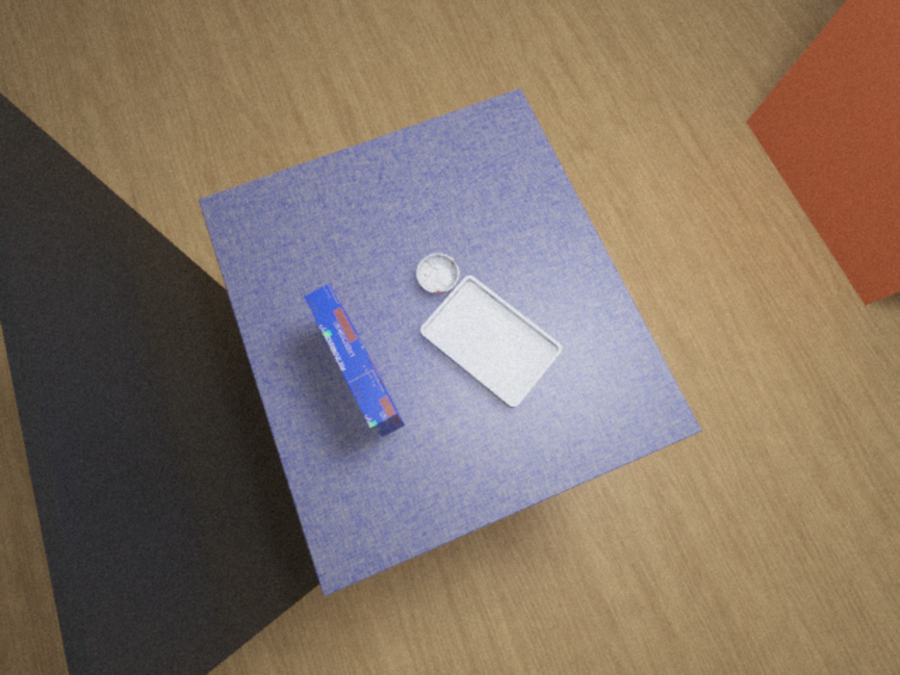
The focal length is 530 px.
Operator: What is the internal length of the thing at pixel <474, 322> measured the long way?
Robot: approx. 0.202 m
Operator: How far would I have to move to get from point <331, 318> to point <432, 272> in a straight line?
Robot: approx. 0.251 m
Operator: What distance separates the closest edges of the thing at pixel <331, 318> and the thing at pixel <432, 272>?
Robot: approx. 0.137 m
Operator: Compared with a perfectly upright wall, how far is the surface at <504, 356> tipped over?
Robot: approx. 90°
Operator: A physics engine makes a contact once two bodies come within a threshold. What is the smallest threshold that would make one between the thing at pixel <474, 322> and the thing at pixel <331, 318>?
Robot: approx. 0.097 m
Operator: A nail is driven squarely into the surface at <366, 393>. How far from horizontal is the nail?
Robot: approx. 90°
